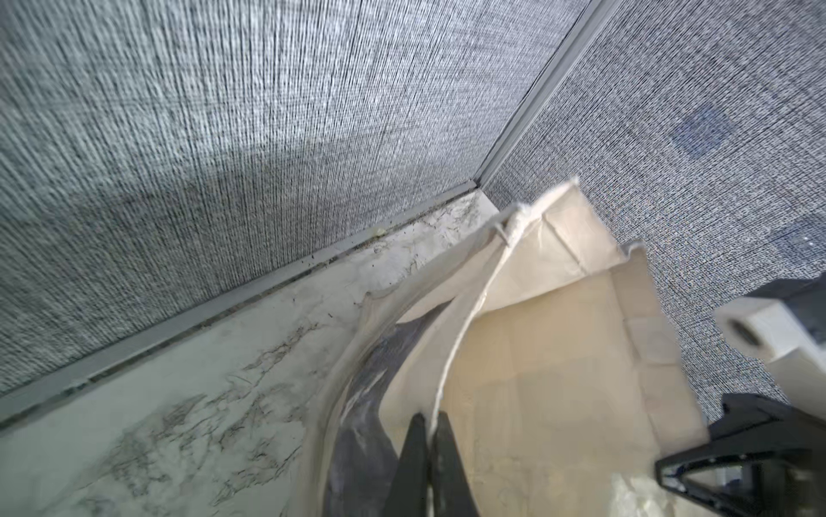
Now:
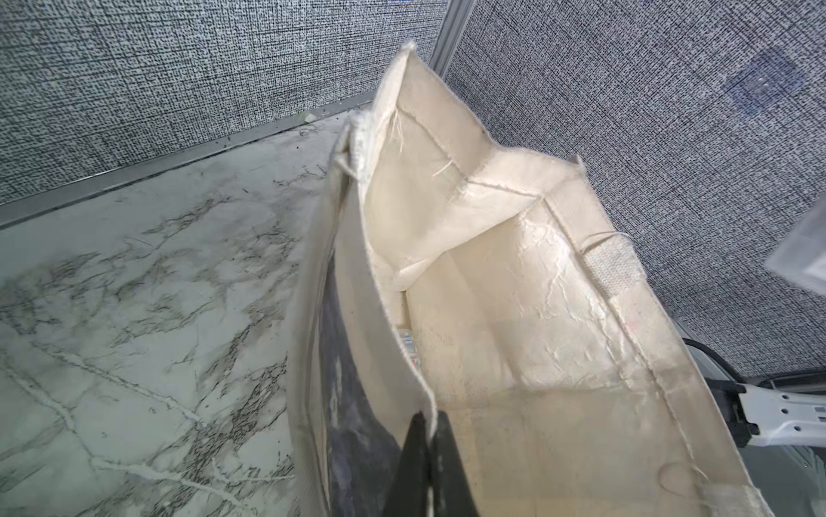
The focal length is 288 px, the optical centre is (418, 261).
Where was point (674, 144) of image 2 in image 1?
[719, 276]
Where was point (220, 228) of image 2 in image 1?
[309, 358]
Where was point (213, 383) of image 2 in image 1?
out of view
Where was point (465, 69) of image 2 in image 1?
[511, 179]
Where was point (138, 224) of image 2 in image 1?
[238, 358]
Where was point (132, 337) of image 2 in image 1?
[233, 492]
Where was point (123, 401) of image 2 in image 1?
out of view
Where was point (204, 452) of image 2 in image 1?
out of view
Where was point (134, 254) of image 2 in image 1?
[235, 394]
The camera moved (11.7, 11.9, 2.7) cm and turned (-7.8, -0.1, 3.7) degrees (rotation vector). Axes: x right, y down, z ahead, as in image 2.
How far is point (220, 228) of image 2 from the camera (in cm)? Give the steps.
Match in image 1: (309, 358)
Lens distortion: small
With the camera's turn undone = (309, 358) rotated by (7.8, 0.1, -3.7) degrees = (319, 322)
Disparity in x = 319 − 220 = 99 px
Pixels from centre = 319 − 418 = -99 px
Depth = (focal length × move right − pixels from centre × move ahead) ÷ disparity = (288 × 11.7 − (-99) × 2.7) ÷ 99 = (3369.6 − (-267.3)) ÷ 99 = 3636.9 ÷ 99 = 36.7 cm
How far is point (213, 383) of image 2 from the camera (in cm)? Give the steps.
Match in image 1: out of view, so can't triangulate
Estimated depth ≈ 30.2 cm
